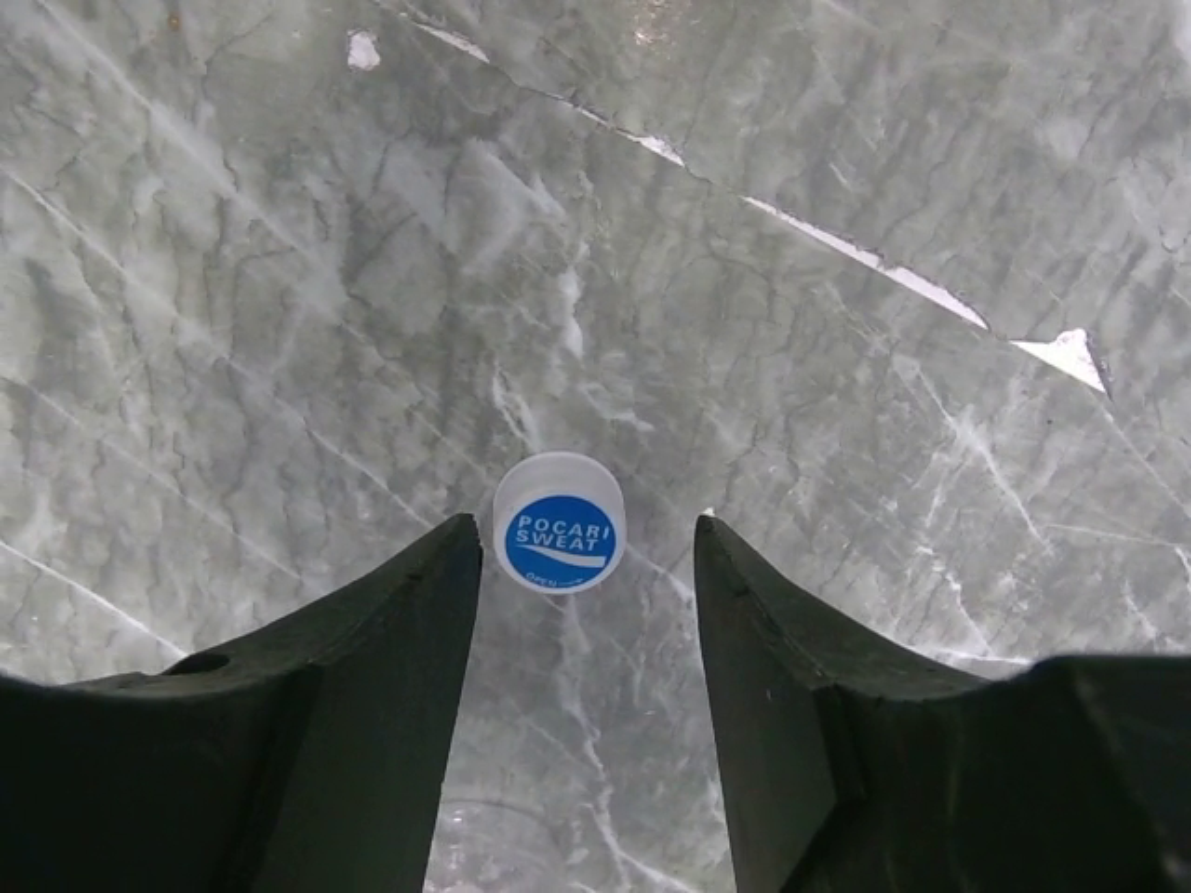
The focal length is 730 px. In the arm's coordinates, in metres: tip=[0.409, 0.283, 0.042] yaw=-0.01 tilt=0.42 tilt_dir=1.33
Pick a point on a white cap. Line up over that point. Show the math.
White cap: at (561, 503)
Spot straight below the gripper: (580, 507)
Offset right in the picture ≈ -0.004 m
Offset up in the picture ≈ 0.001 m
Picture right, in the arm's axes = (cos(yaw), sin(yaw)) = (cos(-0.01), sin(-0.01)) = (1.000, -0.010)
Picture up, in the arm's axes = (-sin(yaw), cos(yaw)) = (0.010, 1.000)
Move = offset right · picture right + offset up · picture up = -0.004 · (1.000, -0.010) + 0.001 · (0.010, 1.000) = (-0.004, 0.001) m
New position = tip + move = (0.409, 0.283) + (-0.004, 0.001) = (0.405, 0.284) m
Distance to move = √((-0.004)² + 0.001²) = 0.004 m
Lined up before moving (within 0.02 m)? 0.004 < 0.02, so yes
